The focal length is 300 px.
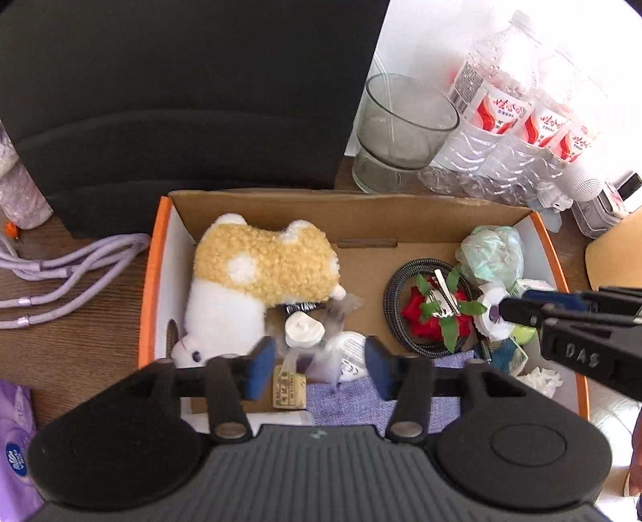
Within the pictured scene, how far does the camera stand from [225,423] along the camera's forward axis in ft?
0.201

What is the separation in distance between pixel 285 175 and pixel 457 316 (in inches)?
6.49

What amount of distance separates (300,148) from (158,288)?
120 millimetres

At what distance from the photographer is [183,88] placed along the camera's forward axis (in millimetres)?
127

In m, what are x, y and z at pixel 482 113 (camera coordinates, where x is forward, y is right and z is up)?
(0.206, 0.140, 0.134)

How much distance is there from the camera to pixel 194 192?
181 millimetres

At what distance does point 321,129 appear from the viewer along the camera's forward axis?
16.0 centimetres

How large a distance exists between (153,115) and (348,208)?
0.147 meters

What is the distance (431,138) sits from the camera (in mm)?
211

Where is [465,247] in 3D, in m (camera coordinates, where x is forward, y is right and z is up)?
(0.240, 0.127, 0.019)

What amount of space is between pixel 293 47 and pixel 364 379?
20.7 cm

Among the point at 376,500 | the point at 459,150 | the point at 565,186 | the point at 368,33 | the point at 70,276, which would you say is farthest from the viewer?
the point at 565,186

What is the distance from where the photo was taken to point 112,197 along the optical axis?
194mm

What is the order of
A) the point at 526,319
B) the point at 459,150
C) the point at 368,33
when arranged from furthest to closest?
the point at 459,150, the point at 526,319, the point at 368,33

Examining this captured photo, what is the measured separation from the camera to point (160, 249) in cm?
16.5

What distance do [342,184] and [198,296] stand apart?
0.184m

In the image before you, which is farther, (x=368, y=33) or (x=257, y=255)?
(x=257, y=255)

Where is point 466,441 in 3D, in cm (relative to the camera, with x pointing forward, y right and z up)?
(5.1, 3.1, -3.7)

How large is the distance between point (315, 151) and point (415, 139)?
3.63 inches

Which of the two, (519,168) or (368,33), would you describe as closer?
(368,33)

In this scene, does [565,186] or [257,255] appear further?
[565,186]

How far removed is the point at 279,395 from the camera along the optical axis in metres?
0.193

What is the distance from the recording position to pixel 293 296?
0.202 meters
